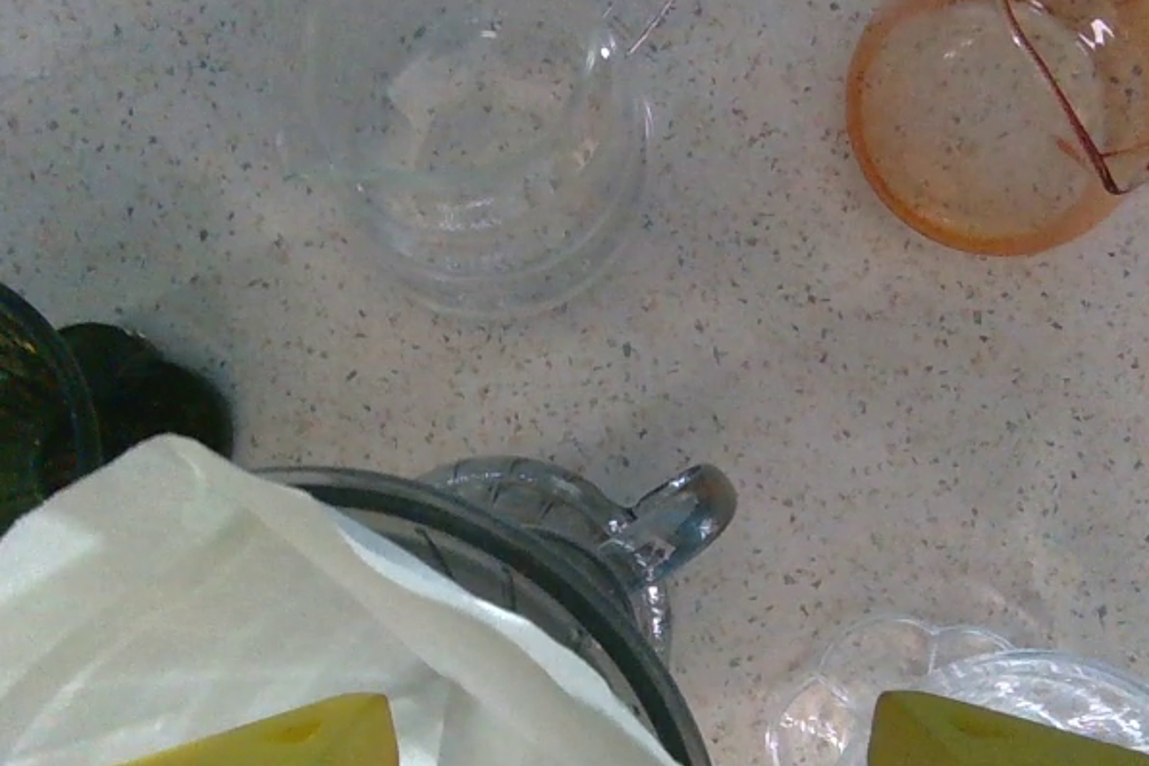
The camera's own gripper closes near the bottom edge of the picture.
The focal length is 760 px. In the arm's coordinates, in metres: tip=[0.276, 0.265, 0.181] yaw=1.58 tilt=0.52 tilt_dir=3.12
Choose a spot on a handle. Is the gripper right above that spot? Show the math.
Handle: pixel (687, 510)
Spot straight below the gripper: (630, 727)
Gap right in the image ≈ 0.015 m
Gap up in the image ≈ 0.025 m
Image right, in the arm's axes = (cos(yaw), sin(yaw)) = (cos(1.58), sin(1.58)) = (-0.009, 1.000)
Image up, in the arm's axes = (-sin(yaw), cos(yaw)) = (-1.000, -0.009)
Move = gap right * image right + gap up * image up = 0.015 * (-0.009, 1.000) + 0.025 * (-1.000, -0.009) = (-0.025, 0.015) m
Target = tip + move = (0.276, 0.265) + (-0.025, 0.015) = (0.251, 0.280) m
Distance to move = sqrt((-0.025)^2 + 0.015^2) = 0.029 m
Lined up (within 0.02 m)? 0.029 >= 0.02, so no
